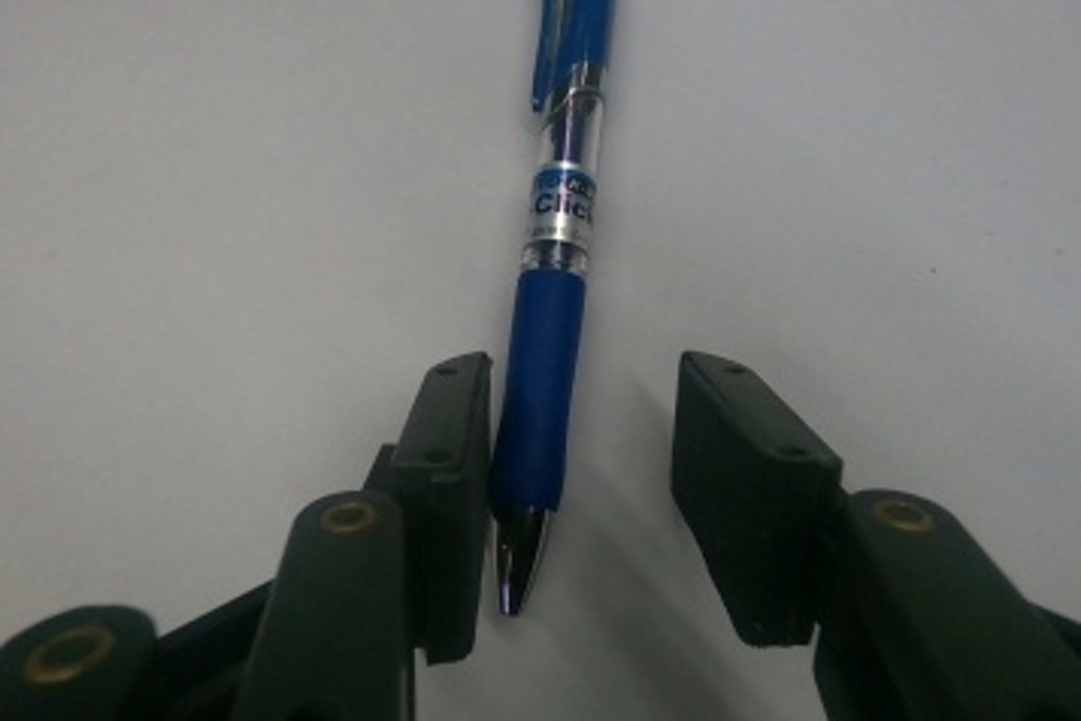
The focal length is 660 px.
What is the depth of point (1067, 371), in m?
0.110
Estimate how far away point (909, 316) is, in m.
0.114
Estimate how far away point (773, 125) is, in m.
0.126
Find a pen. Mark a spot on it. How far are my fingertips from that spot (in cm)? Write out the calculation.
Where the fingertips would meet: pixel (563, 401), depth ≈ 11.2 cm
Pen: pixel (528, 477), depth ≈ 9.9 cm
Forward = object depth - fingertip depth = 9.9 - 11.2 = -1.3 cm
Right of the fingertips ≈ -0.6 cm
Down from the fingertips ≈ 1.1 cm
Straight-line distance = √(forward² + right² + down²) = √((-1.3)² + (-0.6)² + 1.1²) = 1.8 cm
